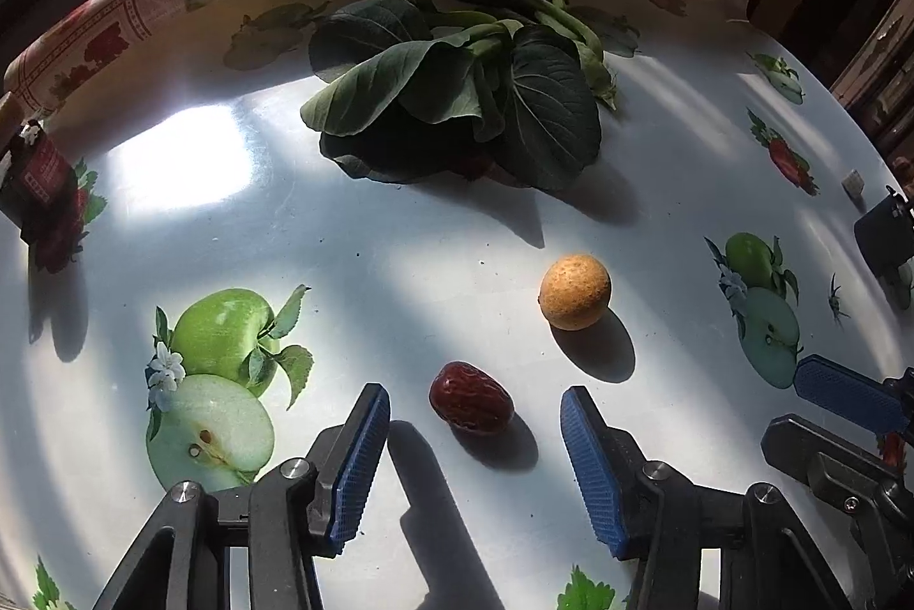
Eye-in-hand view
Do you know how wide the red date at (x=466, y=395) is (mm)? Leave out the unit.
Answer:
20
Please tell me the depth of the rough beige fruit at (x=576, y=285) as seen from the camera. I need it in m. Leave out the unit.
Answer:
0.131
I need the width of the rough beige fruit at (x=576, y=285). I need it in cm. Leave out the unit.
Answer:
2.5
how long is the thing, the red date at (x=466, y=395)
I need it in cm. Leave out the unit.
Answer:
2.8
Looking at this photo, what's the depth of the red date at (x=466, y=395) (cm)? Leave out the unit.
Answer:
11.9
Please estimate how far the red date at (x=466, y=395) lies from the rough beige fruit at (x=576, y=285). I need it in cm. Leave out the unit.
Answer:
5.2
